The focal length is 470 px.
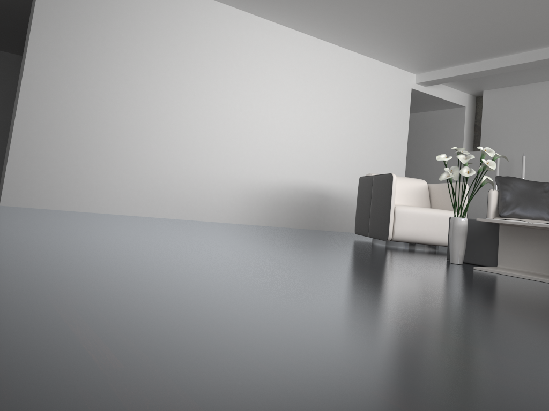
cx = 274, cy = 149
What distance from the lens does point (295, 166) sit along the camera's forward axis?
595cm

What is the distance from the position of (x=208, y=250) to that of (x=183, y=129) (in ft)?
9.57

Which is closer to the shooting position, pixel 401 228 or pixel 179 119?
pixel 401 228

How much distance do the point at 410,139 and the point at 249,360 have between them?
854 cm

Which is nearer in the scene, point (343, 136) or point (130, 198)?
point (130, 198)

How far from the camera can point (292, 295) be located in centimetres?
142

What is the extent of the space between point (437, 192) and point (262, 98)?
7.48ft

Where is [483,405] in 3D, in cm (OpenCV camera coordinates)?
(31, 38, 70)

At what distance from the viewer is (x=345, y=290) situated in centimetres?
160

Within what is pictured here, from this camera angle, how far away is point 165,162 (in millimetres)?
4984

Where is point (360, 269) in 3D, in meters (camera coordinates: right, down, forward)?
(0.41, 0.58, 2.26)

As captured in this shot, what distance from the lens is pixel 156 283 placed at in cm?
137

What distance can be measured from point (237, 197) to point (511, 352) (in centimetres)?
453

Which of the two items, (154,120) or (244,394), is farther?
(154,120)

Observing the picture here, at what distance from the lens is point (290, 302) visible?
51.4 inches

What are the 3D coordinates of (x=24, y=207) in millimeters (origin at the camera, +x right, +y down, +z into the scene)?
(-2217, 525, 4194)

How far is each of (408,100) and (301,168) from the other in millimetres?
2323

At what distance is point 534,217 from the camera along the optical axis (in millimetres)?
4659

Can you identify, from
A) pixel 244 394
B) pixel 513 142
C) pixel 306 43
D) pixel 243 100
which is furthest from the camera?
pixel 513 142

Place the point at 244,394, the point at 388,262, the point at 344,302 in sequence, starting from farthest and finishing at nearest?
the point at 388,262
the point at 344,302
the point at 244,394

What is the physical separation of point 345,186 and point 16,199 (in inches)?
155

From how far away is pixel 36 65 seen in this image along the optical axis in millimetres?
4324

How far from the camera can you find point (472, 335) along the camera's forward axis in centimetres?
115
